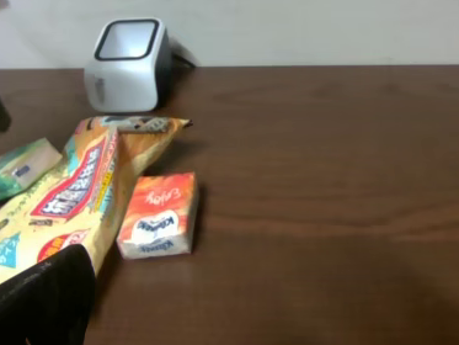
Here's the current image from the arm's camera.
* **object width the small orange box:** 5.3 cm
* **camera-nearest of the white barcode scanner and the small orange box:** the small orange box
